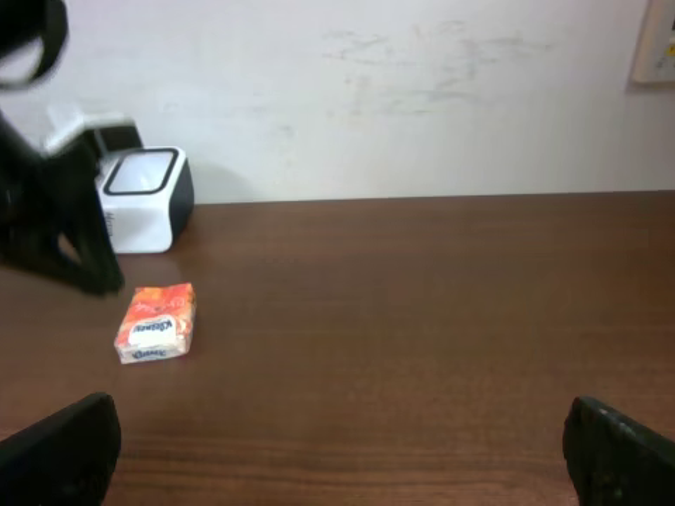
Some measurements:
Tell me: the point at 623,270 or the point at 272,108, which is nearer the camera? -> The point at 623,270
distance from camera to the point at 411,347? -> About 36.2 centimeters
between the point at 198,23 and the point at 350,311 which is further from camera -> The point at 198,23
Identify the one closer to the camera: the point at 130,166 or the point at 108,286. -> The point at 108,286
So how far is the point at 130,166 from the point at 411,347? -> About 40.2 centimeters
